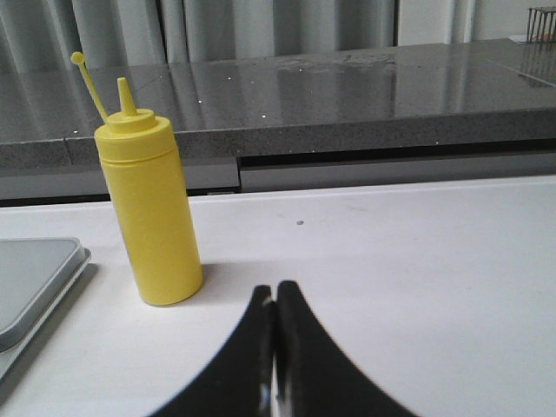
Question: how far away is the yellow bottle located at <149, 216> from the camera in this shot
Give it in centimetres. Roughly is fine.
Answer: Its depth is about 35 cm.

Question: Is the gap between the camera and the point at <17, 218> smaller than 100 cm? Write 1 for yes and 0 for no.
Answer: 1

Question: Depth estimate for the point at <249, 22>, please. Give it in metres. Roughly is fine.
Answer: Maybe 1.12 m.

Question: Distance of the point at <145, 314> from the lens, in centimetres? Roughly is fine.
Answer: Somewhere near 39 cm.

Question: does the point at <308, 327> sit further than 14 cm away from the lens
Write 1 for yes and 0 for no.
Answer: 0

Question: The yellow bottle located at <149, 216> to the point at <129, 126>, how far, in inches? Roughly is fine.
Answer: About 3 in.

